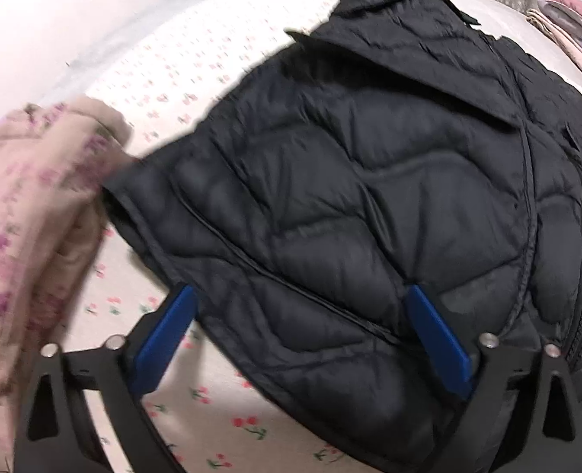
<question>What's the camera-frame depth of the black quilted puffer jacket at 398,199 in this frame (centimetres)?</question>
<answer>roughly 11.7 centimetres</answer>
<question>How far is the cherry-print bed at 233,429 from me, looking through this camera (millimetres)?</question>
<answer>roughly 106 millimetres</answer>
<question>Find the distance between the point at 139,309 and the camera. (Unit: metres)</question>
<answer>roughly 0.130 metres</answer>
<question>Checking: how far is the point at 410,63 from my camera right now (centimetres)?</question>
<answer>roughly 14.2 centimetres</answer>
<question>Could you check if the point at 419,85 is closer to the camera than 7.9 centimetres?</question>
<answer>no</answer>
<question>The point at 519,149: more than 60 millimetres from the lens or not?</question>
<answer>yes</answer>
